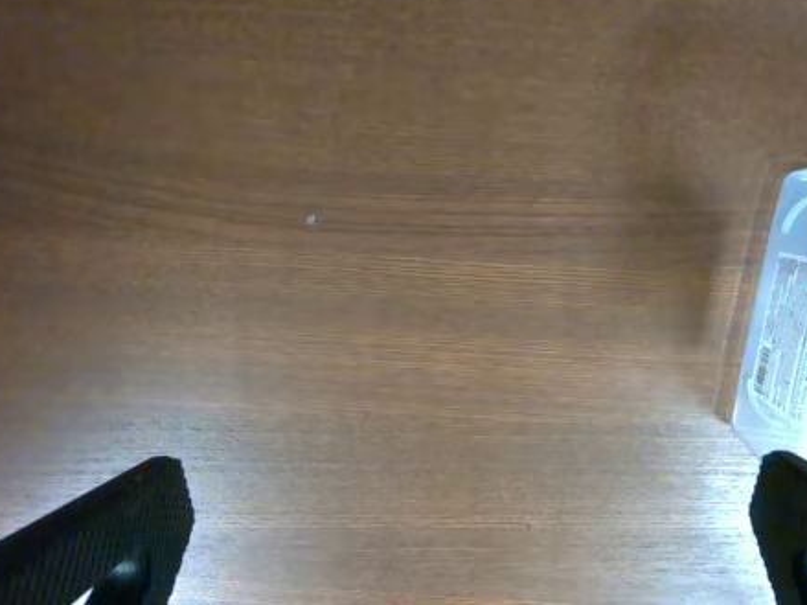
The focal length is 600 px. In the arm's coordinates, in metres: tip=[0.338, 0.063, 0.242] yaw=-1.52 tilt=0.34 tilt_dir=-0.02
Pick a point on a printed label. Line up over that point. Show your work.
Printed label: at (802, 289)
Going straight down, the gripper lands at: (463, 281)
Error right in the picture: about 0.167 m
Error up in the picture: about 0.006 m
Picture right, in the arm's axes = (cos(yaw), sin(yaw)) = (cos(-1.52), sin(-1.52)) = (0.051, -0.999)
Picture up, in the arm's axes = (-sin(yaw), cos(yaw)) = (0.999, 0.051)
Move = error right * picture right + error up * picture up = 0.167 * (0.051, -0.999) + 0.006 * (0.999, 0.051) = (0.015, -0.167) m
Goal = tip + move = (0.338, 0.063) + (0.015, -0.167) = (0.353, -0.104) m
Distance to move = sqrt(0.015^2 + (-0.167)^2) = 0.168 m
Already lined up (within 0.02 m)? 0.168 >= 0.02, so no
